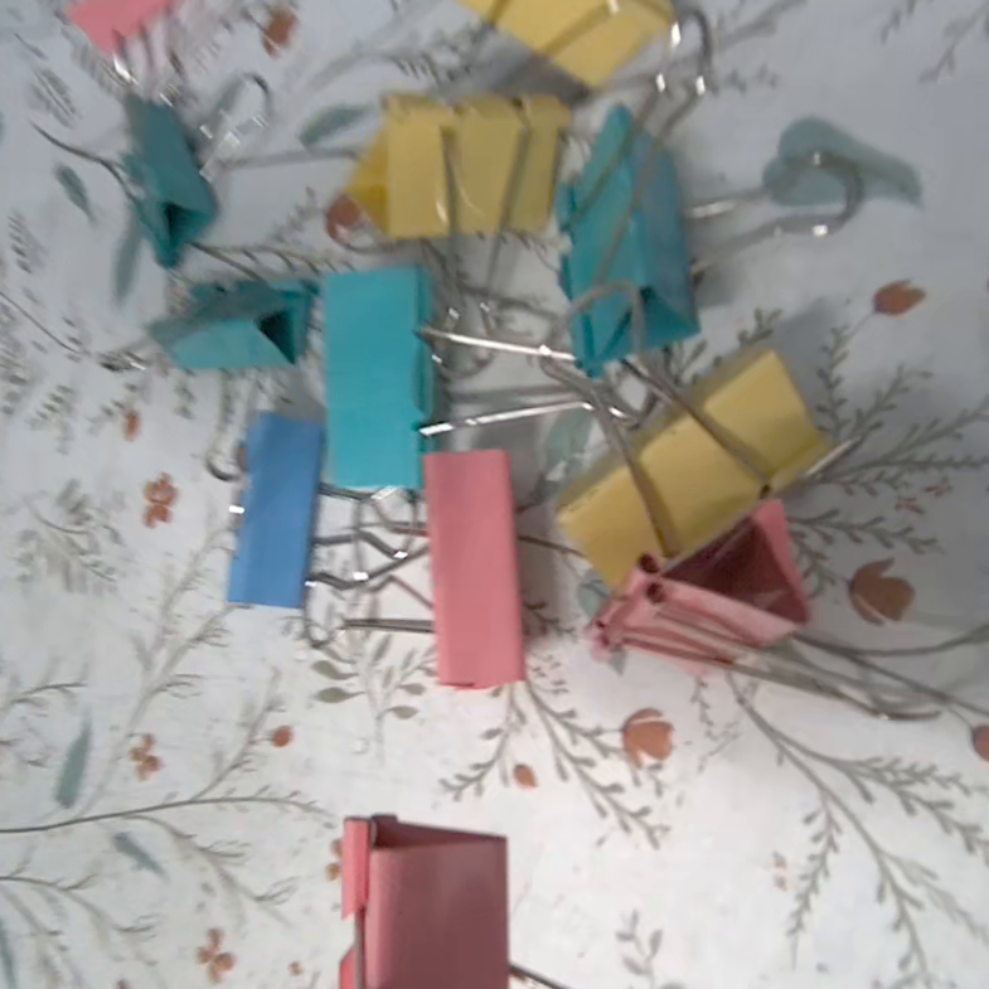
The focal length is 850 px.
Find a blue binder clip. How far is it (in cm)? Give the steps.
Position in the image: (381, 371)
Edge pixels: (326, 381), (435, 377)
Size in pixels = √((435 - 326)² + (381 - 377)²) = 109 px
Actual size ≈ 2.9 cm
Depth = focal length × actual size / size in pixels = 850 × 2.9 / 109 = 22.6 cm
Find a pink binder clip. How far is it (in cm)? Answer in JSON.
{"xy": [415, 985], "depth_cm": 9.9}
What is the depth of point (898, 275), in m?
0.169
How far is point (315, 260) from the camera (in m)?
0.259
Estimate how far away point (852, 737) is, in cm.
16.5
